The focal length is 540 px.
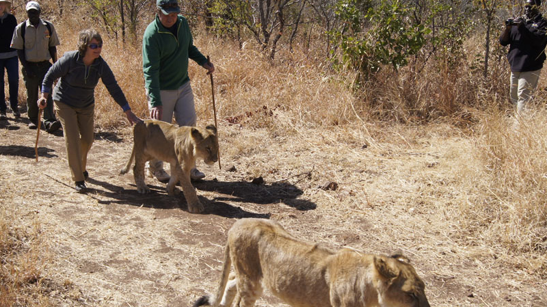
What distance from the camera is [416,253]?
561 centimetres

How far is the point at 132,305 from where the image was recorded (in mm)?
4457

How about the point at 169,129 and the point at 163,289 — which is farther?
the point at 169,129

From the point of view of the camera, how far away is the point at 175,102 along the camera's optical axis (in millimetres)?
7472

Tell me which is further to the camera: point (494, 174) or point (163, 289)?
point (494, 174)

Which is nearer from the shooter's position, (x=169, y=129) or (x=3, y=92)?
(x=169, y=129)

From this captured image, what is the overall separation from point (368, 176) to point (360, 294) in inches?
166

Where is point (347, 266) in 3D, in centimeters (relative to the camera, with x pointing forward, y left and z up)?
(350, -48, -73)

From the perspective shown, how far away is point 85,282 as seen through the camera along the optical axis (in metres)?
4.74

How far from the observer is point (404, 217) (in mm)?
6350

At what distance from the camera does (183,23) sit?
725cm

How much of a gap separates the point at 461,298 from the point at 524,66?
16.2 ft

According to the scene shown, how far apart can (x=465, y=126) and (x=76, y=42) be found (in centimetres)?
1077

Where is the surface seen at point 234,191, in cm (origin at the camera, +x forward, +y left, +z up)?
(737, 53, -52)

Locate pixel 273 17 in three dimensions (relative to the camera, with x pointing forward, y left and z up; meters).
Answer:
(14.82, 0.01, 3.65)

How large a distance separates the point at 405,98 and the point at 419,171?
247 cm

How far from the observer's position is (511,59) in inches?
340

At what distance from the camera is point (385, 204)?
669cm

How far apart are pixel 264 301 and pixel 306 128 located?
16.2 ft

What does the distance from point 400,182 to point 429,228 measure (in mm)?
1215

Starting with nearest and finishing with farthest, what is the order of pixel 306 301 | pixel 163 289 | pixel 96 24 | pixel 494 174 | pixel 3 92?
pixel 306 301 < pixel 163 289 < pixel 494 174 < pixel 3 92 < pixel 96 24

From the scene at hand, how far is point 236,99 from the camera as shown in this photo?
10.5 metres

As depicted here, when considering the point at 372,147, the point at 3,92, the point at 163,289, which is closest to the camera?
the point at 163,289
